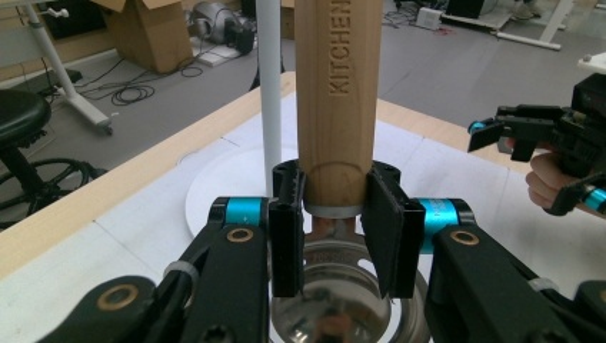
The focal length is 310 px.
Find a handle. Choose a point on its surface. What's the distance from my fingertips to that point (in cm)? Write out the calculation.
Where the fingertips would meet: pixel (329, 191), depth ≈ 11.4 cm
Handle: pixel (333, 92), depth ≈ 8.3 cm
Forward = object depth − fingertip depth = 8.3 − 11.4 = -3.1 cm
Right of the fingertips ≈ -0.1 cm
Down from the fingertips ≈ -2.9 cm
Straight-line distance = √(forward² + right² + down²) = √((-3.1)² + (-0.1)² + (-2.9)²) = 4.2 cm
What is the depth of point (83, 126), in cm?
151.8
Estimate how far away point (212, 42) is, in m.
2.219
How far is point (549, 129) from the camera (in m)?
0.295
